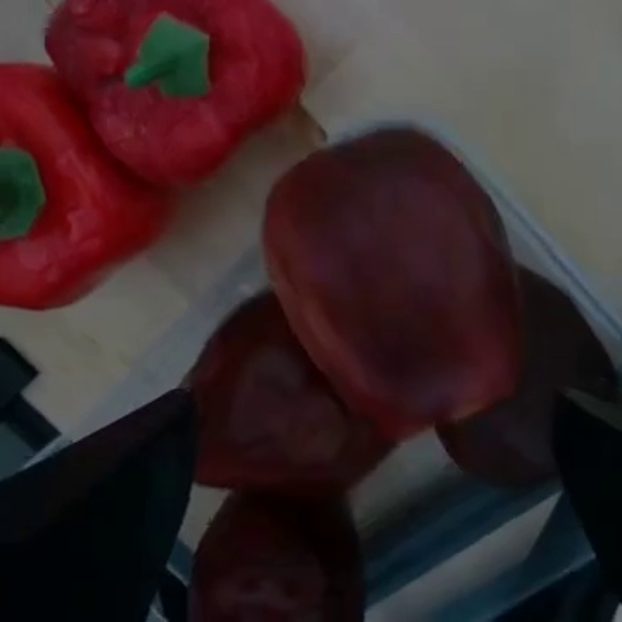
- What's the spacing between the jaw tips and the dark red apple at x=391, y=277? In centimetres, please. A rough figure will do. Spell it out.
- Four centimetres
